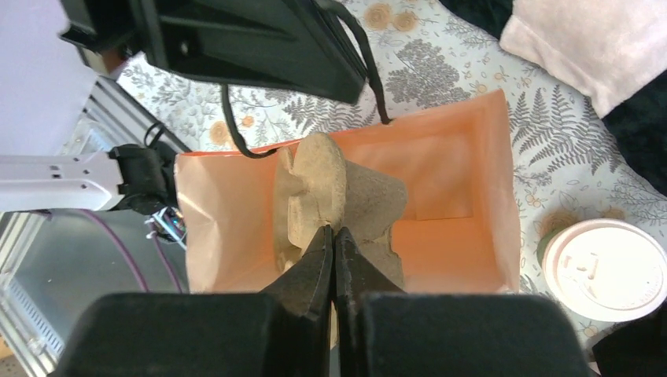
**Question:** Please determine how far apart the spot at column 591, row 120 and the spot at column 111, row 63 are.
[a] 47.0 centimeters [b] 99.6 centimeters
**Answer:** [a] 47.0 centimeters

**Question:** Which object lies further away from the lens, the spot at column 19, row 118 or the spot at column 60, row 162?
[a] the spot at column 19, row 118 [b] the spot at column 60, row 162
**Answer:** [a] the spot at column 19, row 118

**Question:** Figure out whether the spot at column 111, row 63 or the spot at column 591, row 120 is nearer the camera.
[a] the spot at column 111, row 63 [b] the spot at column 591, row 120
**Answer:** [a] the spot at column 111, row 63

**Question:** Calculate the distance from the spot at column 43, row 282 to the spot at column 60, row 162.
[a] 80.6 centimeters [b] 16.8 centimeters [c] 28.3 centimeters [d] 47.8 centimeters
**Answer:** [d] 47.8 centimeters

